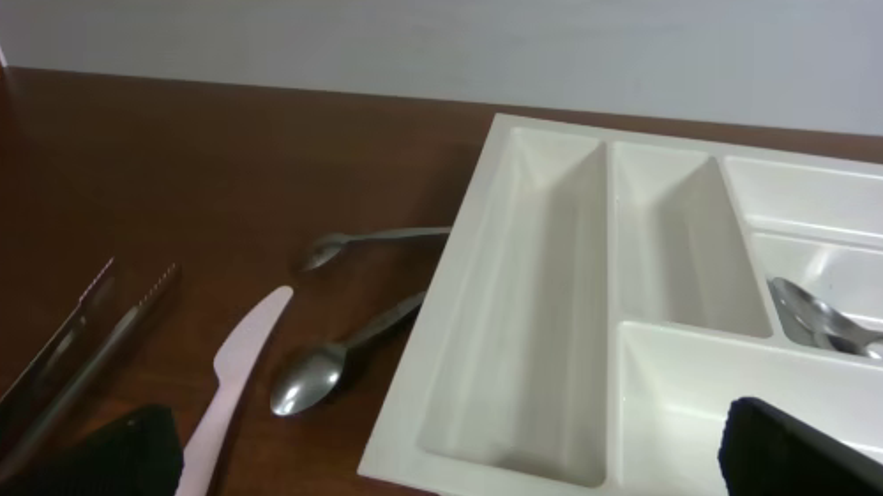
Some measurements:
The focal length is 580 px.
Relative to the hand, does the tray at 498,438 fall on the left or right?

Confirmed: right.

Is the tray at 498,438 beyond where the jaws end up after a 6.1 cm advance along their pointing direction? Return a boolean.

True

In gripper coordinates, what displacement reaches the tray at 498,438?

Go 2.1 cm right, 14.2 cm down and 13.5 cm forward.

